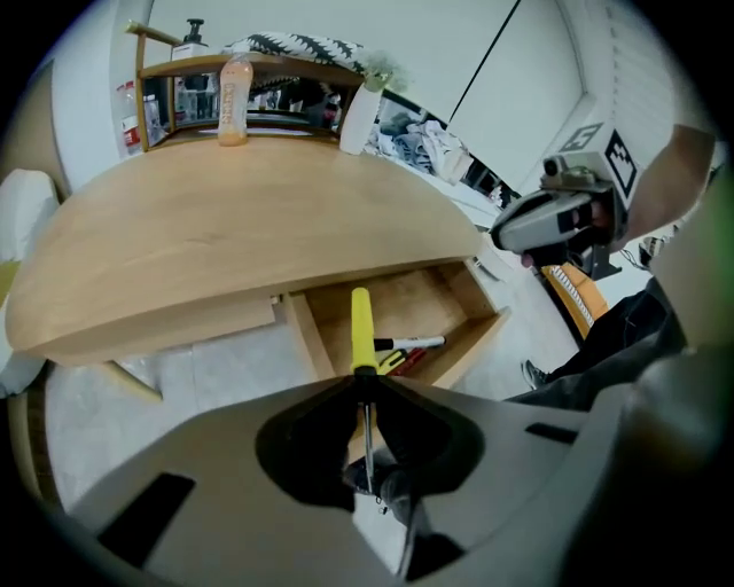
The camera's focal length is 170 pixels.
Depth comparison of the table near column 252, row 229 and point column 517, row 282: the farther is point column 517, row 282.
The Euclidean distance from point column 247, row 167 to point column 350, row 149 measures 0.311 m.
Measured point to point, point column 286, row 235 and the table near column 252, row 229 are 0.033 m apart.
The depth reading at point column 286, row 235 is 0.149 m.
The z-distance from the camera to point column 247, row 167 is 0.206 m.
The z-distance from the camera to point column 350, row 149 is 0.399 m.
